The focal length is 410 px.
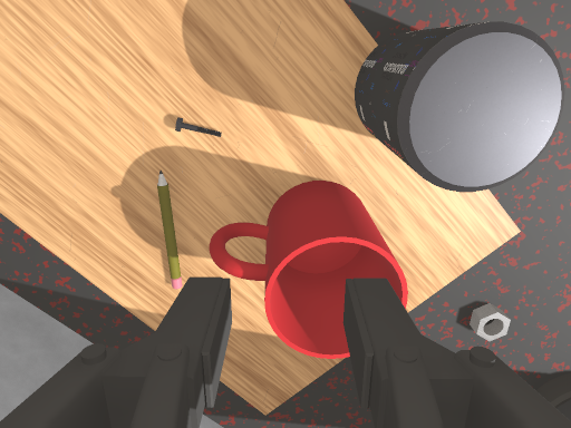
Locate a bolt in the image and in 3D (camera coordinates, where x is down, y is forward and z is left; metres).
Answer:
(194, 128), at (-0.058, 0.279, 0.062)

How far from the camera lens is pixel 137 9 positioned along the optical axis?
257 millimetres

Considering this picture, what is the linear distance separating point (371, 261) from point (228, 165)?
0.405ft

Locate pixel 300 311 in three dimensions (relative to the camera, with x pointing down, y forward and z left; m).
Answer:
(0.065, 0.273, -0.010)

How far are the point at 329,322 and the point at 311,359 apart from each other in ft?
0.370

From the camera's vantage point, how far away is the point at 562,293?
1.141 ft

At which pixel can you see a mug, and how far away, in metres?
(315, 270), 0.326 metres

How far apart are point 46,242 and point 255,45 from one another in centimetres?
21.5

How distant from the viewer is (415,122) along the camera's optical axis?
17.9 centimetres

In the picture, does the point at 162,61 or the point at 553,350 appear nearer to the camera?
the point at 162,61

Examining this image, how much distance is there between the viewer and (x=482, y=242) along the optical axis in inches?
12.85

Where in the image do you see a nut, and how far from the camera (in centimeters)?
[493,327], 35.2 centimeters

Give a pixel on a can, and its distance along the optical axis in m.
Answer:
(463, 101), 0.176 m

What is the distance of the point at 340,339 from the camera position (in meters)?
0.252

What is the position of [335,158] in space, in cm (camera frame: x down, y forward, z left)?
(-4.0, 29.7, -3.6)

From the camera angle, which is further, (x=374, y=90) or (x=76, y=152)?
(x=76, y=152)

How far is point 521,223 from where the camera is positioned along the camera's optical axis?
32.2cm

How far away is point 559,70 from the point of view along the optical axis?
17.4 cm

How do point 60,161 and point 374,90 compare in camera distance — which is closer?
point 374,90

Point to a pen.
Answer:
(168, 231)

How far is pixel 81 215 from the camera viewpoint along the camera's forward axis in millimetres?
307
